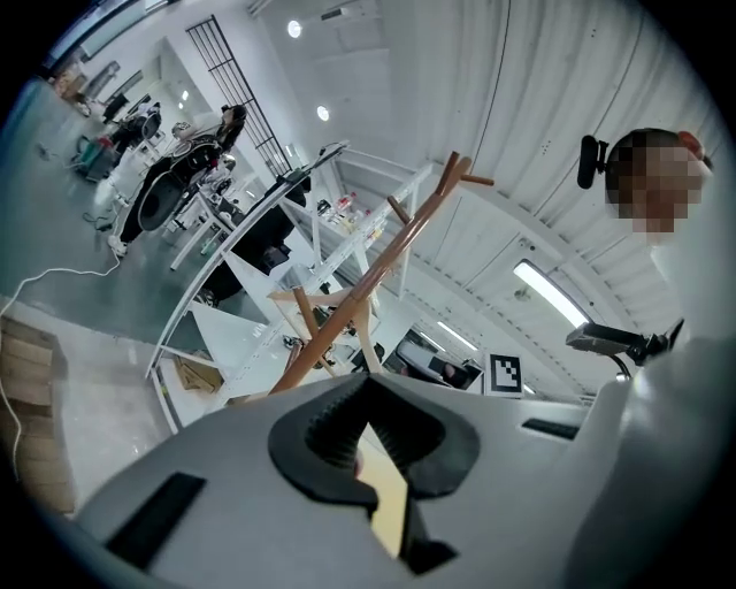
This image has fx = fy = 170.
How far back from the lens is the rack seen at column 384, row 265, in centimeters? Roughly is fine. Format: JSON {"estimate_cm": 30}
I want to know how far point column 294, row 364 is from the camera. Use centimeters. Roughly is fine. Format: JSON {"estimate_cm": 27}
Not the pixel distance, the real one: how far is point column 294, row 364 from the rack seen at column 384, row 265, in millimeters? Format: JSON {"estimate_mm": 233}
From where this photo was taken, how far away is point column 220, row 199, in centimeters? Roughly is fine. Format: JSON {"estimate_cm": 167}
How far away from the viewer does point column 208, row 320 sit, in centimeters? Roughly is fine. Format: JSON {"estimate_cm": 74}
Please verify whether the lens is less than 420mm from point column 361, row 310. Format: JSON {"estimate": true}
